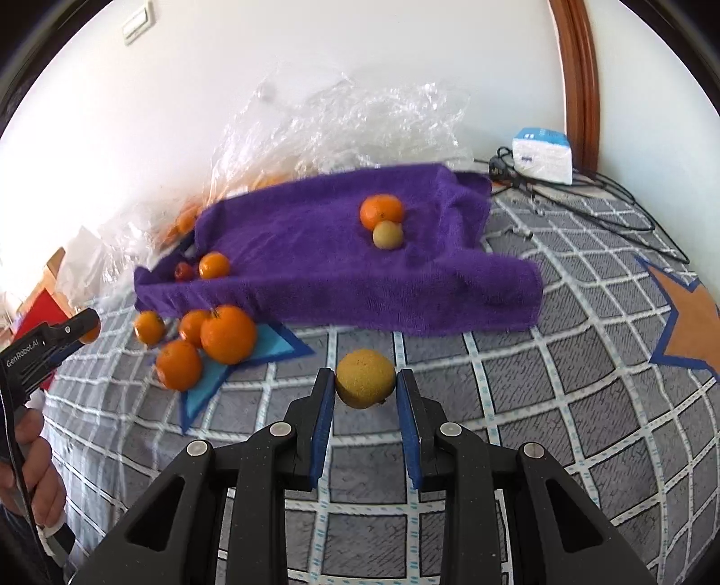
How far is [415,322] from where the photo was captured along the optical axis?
0.165 metres

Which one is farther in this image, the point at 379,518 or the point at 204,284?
the point at 204,284

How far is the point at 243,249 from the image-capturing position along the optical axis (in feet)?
0.966

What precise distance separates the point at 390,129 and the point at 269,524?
17.25 inches

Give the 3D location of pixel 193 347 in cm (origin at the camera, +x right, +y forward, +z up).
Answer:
(-13.0, 17.9, -3.1)

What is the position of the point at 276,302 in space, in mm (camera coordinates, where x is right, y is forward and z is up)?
(-63, 188, 3)

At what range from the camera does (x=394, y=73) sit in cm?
33.5

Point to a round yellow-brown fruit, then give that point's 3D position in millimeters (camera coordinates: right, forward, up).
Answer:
(366, 378), at (0, 112, -30)

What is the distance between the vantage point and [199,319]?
18.9cm

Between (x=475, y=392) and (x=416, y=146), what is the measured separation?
14.37 inches

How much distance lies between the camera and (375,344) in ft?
0.558

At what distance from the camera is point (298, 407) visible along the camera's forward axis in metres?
0.089

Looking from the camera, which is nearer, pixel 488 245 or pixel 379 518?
pixel 379 518

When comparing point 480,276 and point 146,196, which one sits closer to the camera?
point 480,276

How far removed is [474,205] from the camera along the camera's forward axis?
0.202m

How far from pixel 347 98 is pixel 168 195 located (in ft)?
1.425

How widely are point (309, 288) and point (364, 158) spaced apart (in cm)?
24.9

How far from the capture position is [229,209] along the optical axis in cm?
36.0
